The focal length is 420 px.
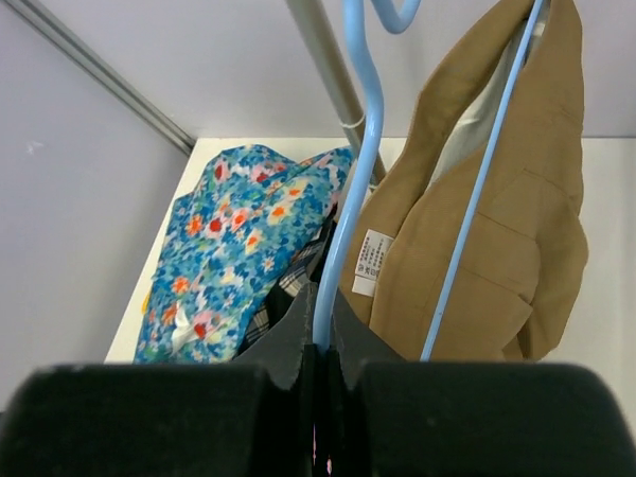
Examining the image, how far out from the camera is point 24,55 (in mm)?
678

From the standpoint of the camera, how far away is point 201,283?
1.884 feet

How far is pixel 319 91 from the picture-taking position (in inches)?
26.89

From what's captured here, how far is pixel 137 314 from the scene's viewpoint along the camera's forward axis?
2.725ft

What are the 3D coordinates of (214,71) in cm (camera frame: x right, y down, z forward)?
(-17.7, -28.6, 71.0)

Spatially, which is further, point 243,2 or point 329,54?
point 243,2

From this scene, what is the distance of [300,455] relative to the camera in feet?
0.205

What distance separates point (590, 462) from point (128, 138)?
3.144 ft

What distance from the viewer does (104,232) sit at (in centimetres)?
84.1

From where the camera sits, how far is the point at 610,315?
51.3 centimetres

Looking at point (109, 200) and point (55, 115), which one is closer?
point (55, 115)

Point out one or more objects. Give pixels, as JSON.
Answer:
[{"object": "light-blue hanger", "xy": [360, 178]}]

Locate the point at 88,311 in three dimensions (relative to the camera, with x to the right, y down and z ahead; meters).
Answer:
(-0.458, 0.145, 0.831)

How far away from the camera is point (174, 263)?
23.94 inches

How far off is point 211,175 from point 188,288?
8.37 inches

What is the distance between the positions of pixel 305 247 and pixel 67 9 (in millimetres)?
540

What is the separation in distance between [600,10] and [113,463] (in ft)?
1.859

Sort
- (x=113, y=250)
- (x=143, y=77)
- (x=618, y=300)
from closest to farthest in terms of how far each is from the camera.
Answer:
1. (x=618, y=300)
2. (x=143, y=77)
3. (x=113, y=250)
